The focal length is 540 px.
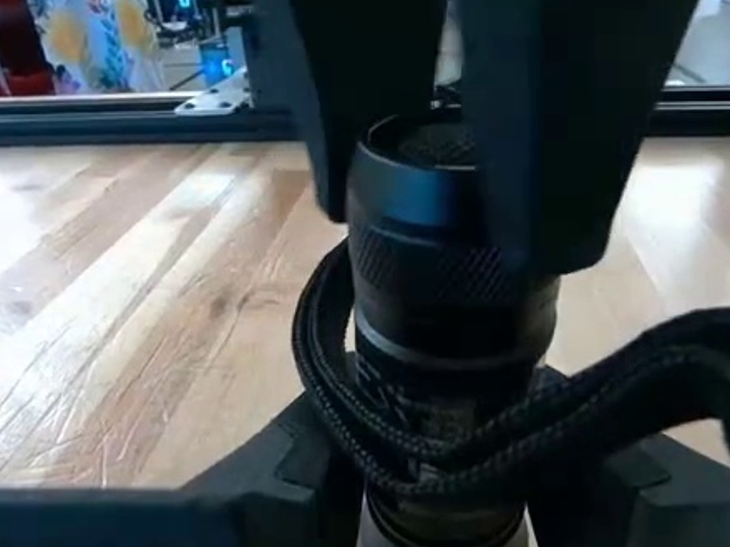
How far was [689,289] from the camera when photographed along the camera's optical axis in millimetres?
243

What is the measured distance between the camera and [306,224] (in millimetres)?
322

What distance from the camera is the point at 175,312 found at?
9.91 inches

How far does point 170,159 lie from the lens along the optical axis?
43.2 cm

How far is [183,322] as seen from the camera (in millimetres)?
245

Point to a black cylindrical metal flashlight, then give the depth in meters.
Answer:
[450,297], 0.066 meters

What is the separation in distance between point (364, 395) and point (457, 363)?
0.016m

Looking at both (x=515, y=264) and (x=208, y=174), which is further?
(x=208, y=174)

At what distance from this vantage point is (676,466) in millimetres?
60

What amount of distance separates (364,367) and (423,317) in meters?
0.016

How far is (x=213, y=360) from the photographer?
221mm

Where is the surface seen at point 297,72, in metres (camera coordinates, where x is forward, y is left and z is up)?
(0.072, 0.009, 0.027)

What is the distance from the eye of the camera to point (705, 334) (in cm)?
5.4

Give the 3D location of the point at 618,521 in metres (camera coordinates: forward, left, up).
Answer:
(0.061, -0.030, -0.029)

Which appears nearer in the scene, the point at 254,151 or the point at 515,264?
the point at 515,264

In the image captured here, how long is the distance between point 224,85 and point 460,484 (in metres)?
0.511

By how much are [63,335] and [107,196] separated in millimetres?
163

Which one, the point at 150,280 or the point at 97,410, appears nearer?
the point at 97,410
